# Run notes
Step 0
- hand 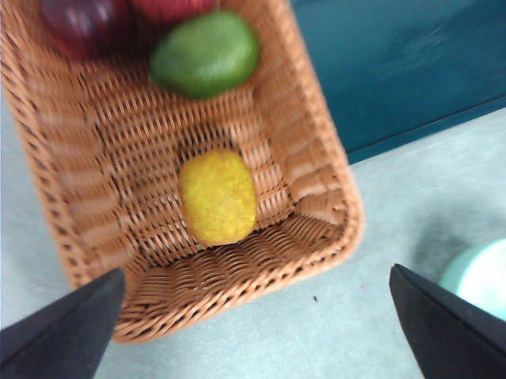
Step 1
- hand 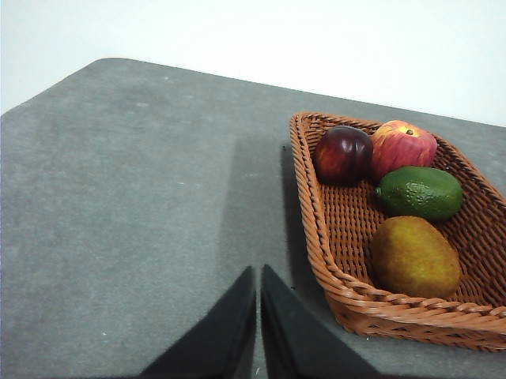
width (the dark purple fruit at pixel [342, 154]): 6.0cm
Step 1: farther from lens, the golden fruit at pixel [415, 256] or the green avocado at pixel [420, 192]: The green avocado
